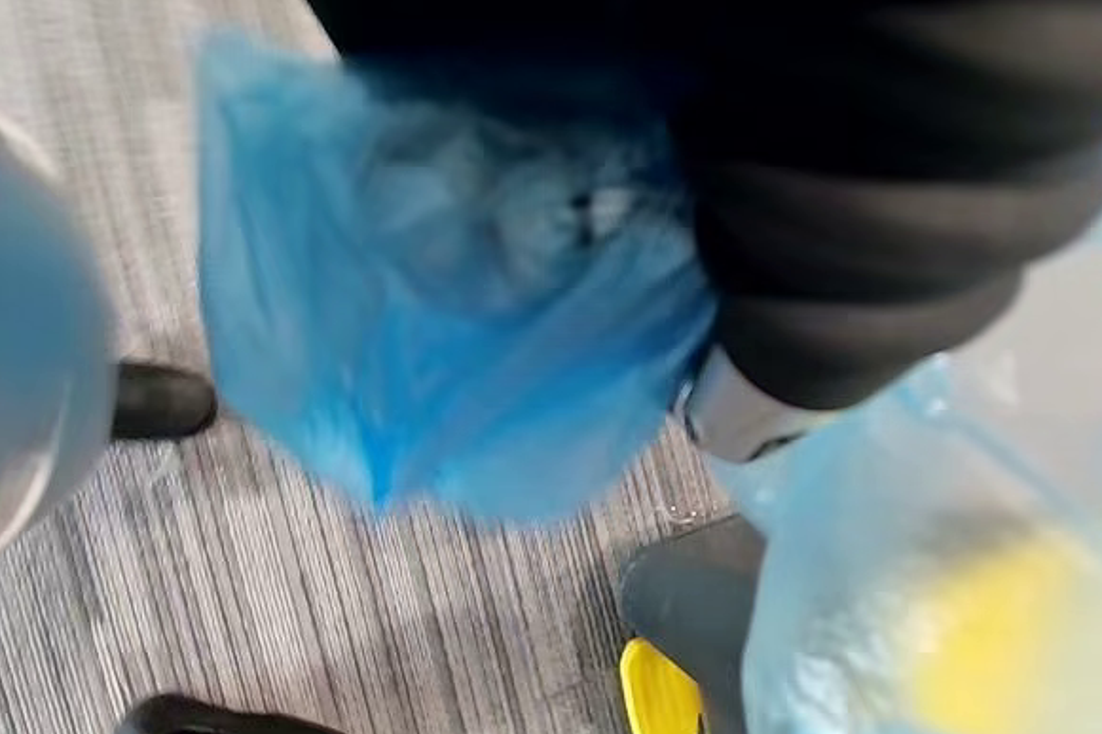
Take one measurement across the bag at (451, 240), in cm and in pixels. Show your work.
Actual size: about 6.9 cm
Endpoints: (430, 496), (467, 62)
Size in pixels = sqrt((467 - 430)^2 + (496 - 62)^2) = 436 px
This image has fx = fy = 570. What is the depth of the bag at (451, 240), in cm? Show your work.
Depth = focal length * actual size / size in pixels = 570 * 6.9 / 436 = 9.0 cm
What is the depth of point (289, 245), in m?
0.084
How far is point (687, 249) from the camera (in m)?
0.081
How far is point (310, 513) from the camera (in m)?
0.557
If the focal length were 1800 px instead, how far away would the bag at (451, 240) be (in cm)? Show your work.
Depth = focal length * actual size / size in pixels = 1800 * 6.9 / 436 = 28.5 cm
